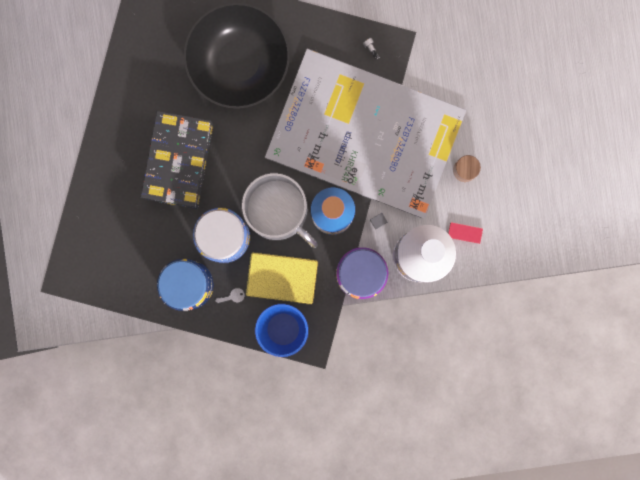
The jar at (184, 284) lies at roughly seven feet from the camera.
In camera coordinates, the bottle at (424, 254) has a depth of seven feet.
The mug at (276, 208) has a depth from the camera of eight feet.
